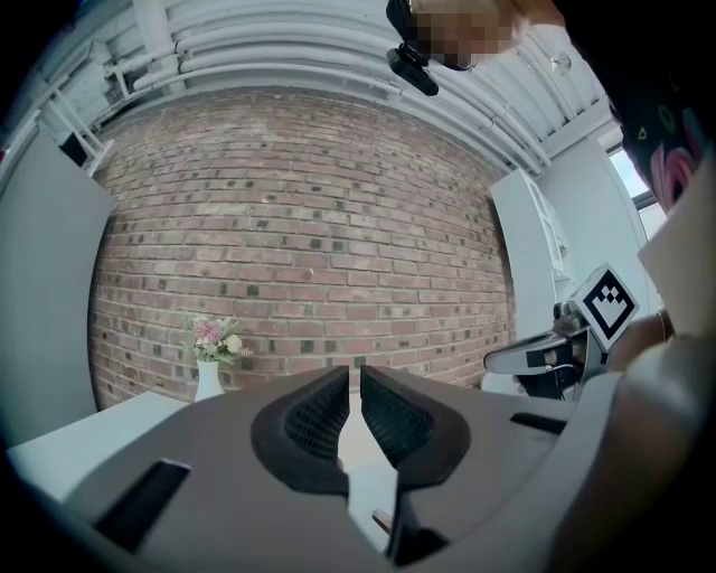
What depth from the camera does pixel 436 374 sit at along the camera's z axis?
663 mm

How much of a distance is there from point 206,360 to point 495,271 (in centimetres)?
142.2

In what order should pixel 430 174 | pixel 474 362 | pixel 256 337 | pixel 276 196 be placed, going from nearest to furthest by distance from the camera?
pixel 256 337 < pixel 276 196 < pixel 474 362 < pixel 430 174

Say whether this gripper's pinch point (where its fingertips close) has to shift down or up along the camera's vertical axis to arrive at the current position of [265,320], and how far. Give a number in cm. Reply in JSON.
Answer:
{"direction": "down", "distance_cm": 6.4}

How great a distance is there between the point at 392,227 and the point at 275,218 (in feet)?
1.576

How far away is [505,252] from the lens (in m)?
0.998

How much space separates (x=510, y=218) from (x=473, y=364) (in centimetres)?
96.0

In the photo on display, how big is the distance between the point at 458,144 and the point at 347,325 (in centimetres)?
177.9

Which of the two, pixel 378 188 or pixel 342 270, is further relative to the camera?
pixel 378 188

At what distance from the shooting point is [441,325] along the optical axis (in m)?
0.711

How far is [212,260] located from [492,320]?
4.530 feet

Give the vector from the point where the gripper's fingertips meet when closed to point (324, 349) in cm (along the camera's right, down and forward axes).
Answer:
(-12.0, 16.7, 44.3)

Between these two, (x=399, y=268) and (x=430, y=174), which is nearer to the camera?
(x=399, y=268)

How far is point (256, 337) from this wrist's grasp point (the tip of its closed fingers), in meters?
0.527

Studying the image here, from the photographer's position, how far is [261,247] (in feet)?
1.800

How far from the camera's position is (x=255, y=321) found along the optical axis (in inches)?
19.85

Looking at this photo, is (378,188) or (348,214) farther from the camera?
(378,188)

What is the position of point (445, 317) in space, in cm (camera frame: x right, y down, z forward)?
(40.6, 14.9, 72.6)

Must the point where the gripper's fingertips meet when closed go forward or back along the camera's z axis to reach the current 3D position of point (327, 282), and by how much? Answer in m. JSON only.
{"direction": "forward", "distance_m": 0.485}

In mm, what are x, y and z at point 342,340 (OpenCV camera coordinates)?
(-52, 195, 576)

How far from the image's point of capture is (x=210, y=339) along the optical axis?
0.316 m

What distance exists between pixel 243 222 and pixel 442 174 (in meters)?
1.165

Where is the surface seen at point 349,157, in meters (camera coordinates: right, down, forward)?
(-0.041, -0.641, 0.734)

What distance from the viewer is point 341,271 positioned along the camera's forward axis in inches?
24.33

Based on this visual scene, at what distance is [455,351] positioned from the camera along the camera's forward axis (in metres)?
0.713

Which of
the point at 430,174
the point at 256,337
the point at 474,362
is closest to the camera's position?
the point at 256,337

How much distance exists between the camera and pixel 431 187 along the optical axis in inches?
34.00
